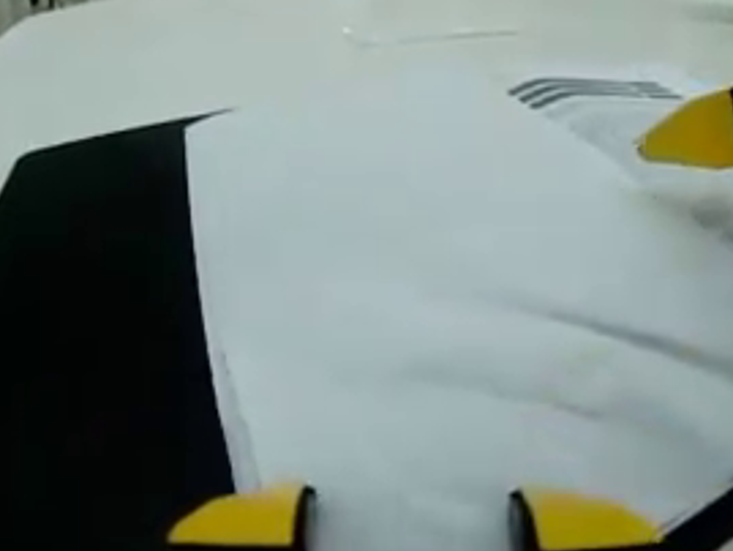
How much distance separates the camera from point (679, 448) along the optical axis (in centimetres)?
12.5

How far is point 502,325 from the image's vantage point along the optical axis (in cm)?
16.8

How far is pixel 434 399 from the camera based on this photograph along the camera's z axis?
0.489 feet

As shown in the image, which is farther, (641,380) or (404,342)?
(404,342)

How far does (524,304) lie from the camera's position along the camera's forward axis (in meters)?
0.175

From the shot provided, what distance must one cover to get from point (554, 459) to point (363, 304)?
79mm

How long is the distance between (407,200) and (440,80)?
5.93 inches

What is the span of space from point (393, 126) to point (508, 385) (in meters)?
0.180

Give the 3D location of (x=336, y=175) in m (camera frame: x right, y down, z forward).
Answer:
(-0.014, -0.044, 0.254)

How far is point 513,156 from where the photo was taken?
0.843 ft

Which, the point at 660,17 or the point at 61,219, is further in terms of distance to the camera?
the point at 660,17

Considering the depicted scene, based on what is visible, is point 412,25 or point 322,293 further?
point 412,25

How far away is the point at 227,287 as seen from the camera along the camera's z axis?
0.194 metres

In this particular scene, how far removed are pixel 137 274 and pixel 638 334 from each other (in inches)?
6.88

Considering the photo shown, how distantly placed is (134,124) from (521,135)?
23.2 cm

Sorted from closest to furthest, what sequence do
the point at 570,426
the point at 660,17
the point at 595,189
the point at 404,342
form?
the point at 570,426
the point at 404,342
the point at 595,189
the point at 660,17

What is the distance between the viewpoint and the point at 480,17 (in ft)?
1.812

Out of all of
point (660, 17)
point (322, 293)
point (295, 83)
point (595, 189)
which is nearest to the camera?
point (322, 293)

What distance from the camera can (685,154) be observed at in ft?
0.597

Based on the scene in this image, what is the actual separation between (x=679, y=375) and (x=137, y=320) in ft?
0.560

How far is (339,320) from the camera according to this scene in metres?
0.177

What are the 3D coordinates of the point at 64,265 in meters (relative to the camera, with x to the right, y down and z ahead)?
(-0.122, -0.002, 0.209)

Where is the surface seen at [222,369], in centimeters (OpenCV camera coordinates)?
(-4.2, 2.8, 16.4)
